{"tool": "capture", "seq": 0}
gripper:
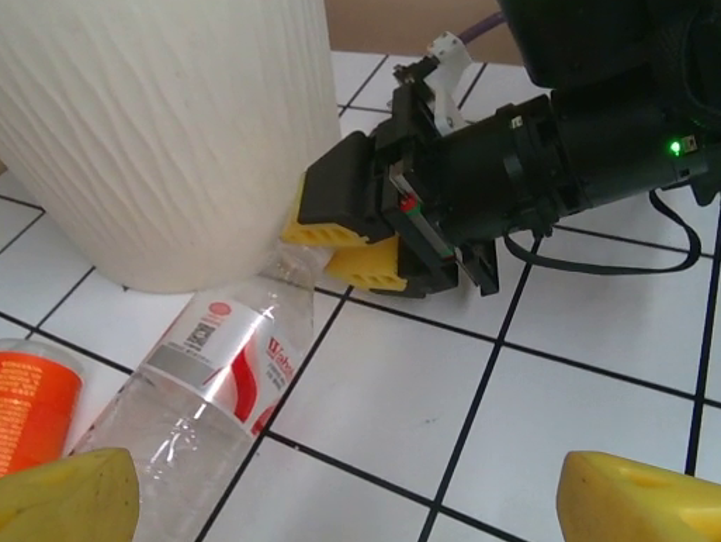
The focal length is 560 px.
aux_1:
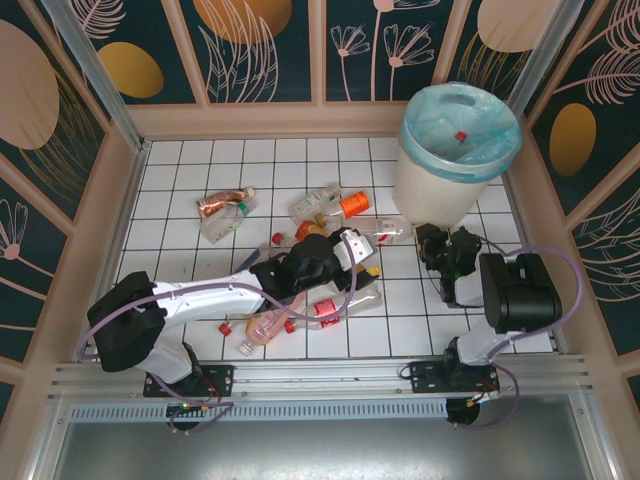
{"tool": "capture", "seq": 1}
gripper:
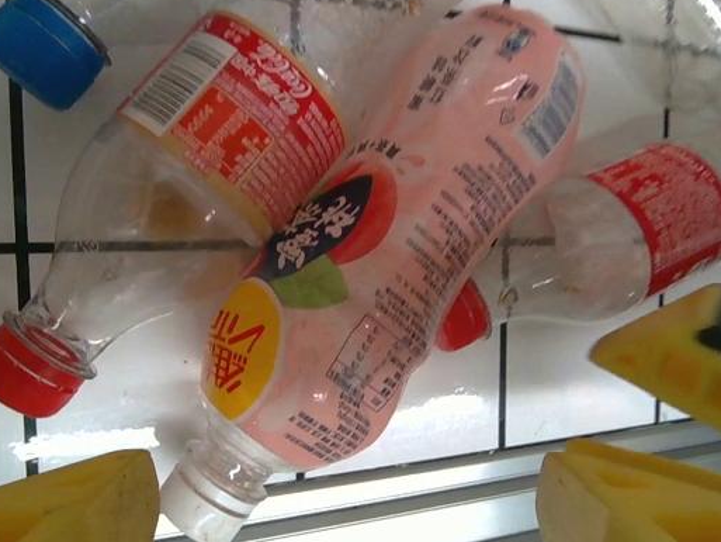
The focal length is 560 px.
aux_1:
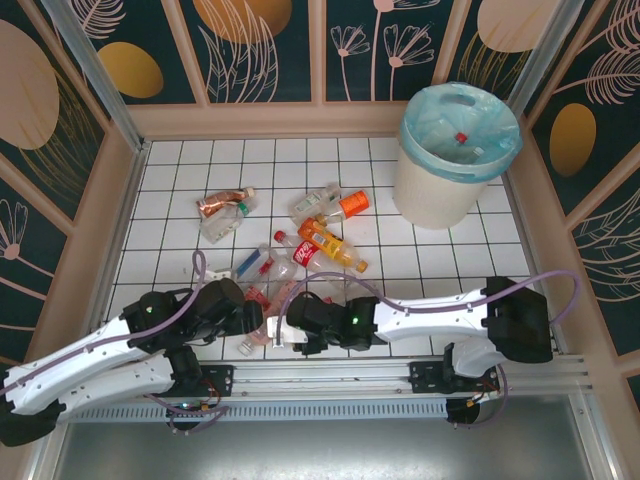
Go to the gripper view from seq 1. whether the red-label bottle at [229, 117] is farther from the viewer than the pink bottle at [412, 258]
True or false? false
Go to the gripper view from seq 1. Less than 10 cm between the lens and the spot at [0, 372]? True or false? false
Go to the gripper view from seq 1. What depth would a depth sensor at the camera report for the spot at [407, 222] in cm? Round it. 18
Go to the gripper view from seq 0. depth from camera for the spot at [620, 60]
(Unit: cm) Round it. 20
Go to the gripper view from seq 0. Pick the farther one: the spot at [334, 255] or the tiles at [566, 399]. spot at [334, 255]
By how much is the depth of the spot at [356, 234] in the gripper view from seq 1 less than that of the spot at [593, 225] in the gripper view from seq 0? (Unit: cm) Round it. 19
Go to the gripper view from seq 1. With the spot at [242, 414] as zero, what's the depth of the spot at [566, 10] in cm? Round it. 10
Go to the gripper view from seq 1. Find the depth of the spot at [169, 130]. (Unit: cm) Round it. 15
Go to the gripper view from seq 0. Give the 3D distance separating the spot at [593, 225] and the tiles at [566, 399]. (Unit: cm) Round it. 13
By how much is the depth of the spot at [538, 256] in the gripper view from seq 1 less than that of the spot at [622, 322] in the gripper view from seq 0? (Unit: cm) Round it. 5
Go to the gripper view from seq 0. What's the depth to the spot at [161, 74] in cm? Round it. 26
